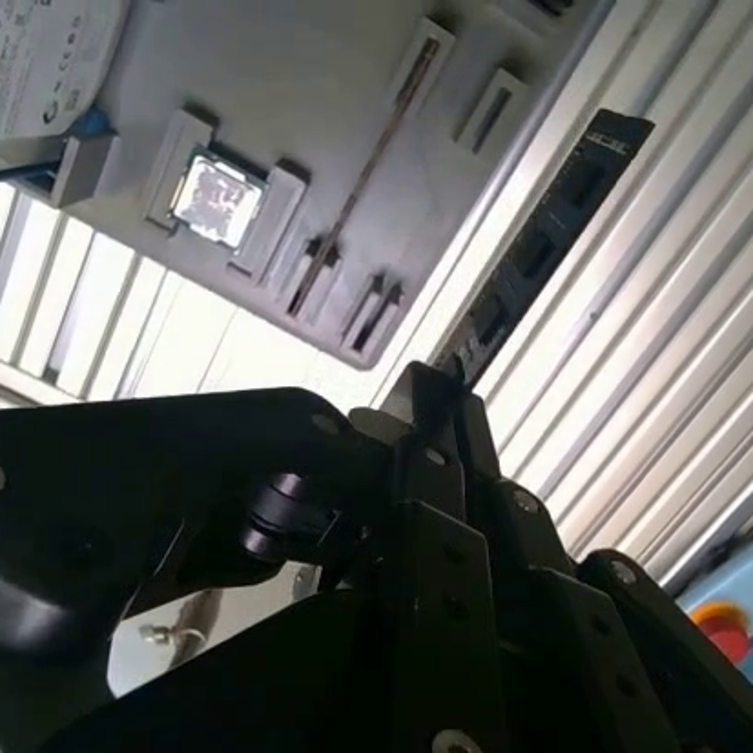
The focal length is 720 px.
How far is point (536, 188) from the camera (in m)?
0.344
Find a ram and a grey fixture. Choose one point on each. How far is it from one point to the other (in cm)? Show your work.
Ram: at (558, 219), depth: about 14.0 cm
Grey fixture: at (323, 110), depth: about 32.1 cm
Difference across the image: about 12.4 cm
Depth difference = 32.1 - 14.0 = 18.1 cm
Straight-line distance = sqrt(difference across the image^2 + depth difference^2) = sqrt(12.4^2 + 18.1^2) = 21.9 cm
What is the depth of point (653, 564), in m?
0.440
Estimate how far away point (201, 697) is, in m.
0.067
